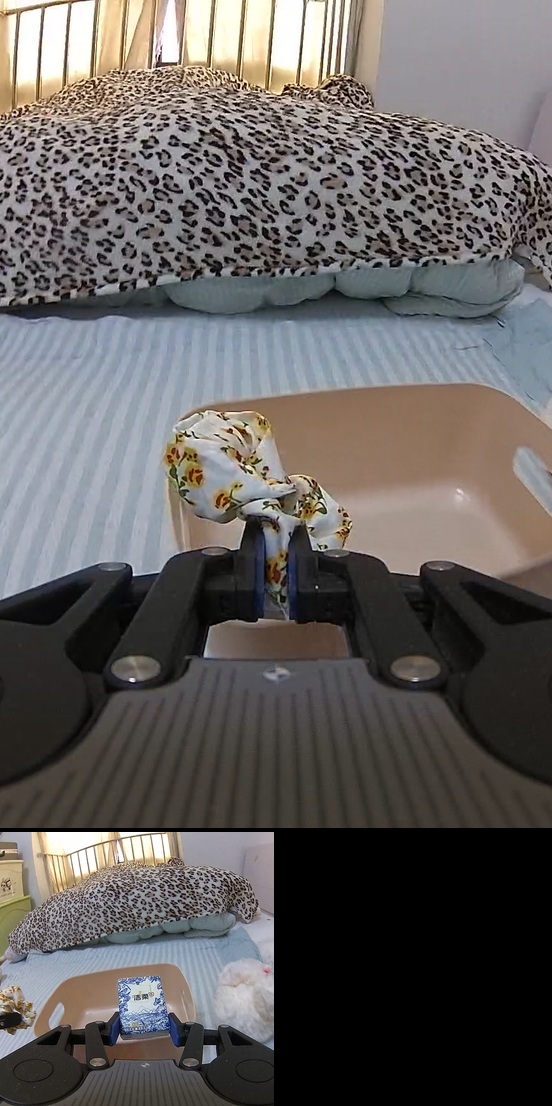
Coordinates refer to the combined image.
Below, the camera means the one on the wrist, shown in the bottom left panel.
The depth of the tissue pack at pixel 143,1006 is 13.3 centimeters.
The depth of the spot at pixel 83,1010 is 42.3 centimeters.
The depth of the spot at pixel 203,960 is 56.0 centimeters.
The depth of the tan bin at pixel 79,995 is 41.0 centimeters.
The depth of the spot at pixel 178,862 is 109.8 centimeters.
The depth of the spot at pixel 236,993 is 28.1 centimeters.
